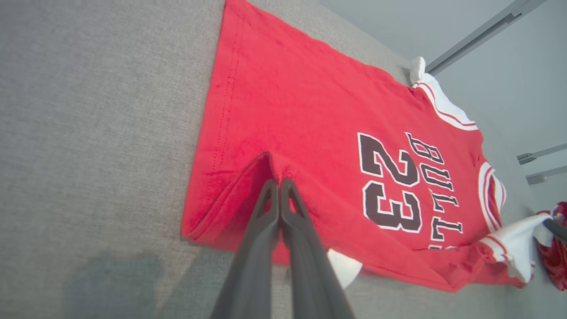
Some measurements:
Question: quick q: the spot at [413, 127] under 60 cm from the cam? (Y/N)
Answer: Y.

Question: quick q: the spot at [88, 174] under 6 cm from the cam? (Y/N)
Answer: N.

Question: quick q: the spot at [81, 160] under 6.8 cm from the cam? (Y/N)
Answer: N.

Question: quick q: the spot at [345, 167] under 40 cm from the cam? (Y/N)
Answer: Y.

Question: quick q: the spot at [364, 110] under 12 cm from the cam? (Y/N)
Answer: N.

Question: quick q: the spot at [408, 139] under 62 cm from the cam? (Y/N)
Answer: Y.

